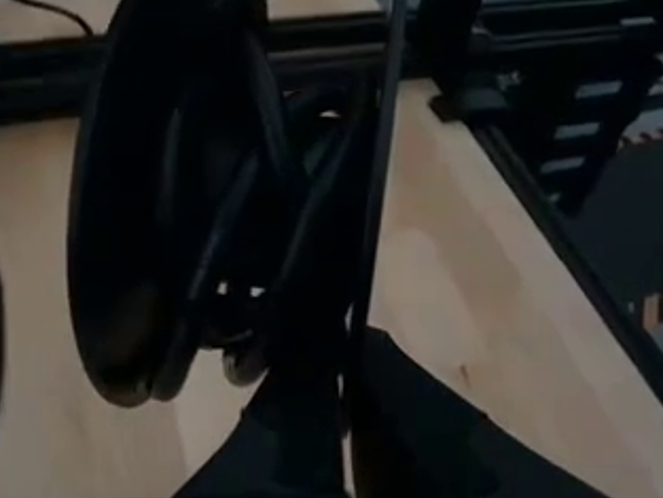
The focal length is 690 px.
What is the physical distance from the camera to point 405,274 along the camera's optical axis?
0.40 metres

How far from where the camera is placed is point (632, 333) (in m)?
0.39

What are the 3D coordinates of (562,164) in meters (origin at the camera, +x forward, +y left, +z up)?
(0.651, -0.212, 0.079)

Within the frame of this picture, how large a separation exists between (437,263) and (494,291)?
0.04 m

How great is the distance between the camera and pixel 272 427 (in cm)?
7.1

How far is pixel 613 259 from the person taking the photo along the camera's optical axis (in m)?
1.44

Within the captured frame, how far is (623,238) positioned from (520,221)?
45.48 inches

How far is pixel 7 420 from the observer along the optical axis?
0.31 m

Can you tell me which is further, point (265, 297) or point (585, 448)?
point (585, 448)

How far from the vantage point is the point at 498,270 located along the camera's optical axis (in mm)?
416

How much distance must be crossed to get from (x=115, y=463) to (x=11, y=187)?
7.82 inches

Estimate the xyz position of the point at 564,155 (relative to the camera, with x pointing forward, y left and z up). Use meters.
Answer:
(0.643, -0.212, 0.086)

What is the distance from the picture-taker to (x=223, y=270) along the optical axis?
10.8cm

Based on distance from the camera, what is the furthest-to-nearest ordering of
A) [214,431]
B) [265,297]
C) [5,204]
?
1. [5,204]
2. [214,431]
3. [265,297]

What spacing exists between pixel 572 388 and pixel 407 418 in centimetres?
31.8

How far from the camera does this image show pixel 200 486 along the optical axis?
0.06 meters

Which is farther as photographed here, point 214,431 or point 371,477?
point 214,431

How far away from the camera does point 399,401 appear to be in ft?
0.26

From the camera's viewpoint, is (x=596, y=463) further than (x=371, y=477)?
Yes

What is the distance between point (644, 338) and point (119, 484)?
0.29 meters

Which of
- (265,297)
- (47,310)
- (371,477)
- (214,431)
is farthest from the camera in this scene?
(47,310)

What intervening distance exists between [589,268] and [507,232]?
0.05 m

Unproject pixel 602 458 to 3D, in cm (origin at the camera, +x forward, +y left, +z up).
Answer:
(34.2, -13.1, -10.2)
